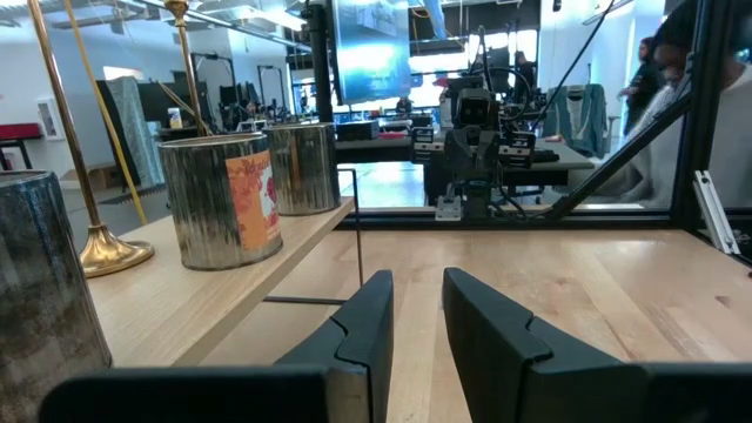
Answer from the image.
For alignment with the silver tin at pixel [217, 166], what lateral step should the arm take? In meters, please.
Left by 0.117 meters.
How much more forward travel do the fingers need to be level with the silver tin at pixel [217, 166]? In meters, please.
About 0.149 meters.
